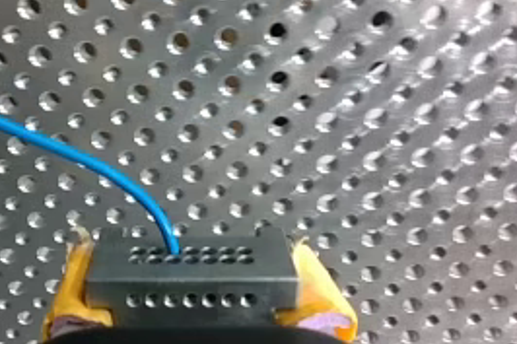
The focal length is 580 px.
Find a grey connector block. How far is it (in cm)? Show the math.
Position in the image: (222, 284)
Opposite edges: (88, 278), (296, 276)
Span in pixels = sqrt((296 - 88)**2 + (278 - 276)**2) = 208 px
Physical span ~ 4.0 cm
Distance from the camera = focal length * physical span / span in pixels = 580 * 4.0 / 208 = 11.2 cm
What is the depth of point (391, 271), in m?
0.284
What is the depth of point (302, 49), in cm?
24.4
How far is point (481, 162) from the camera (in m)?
0.255
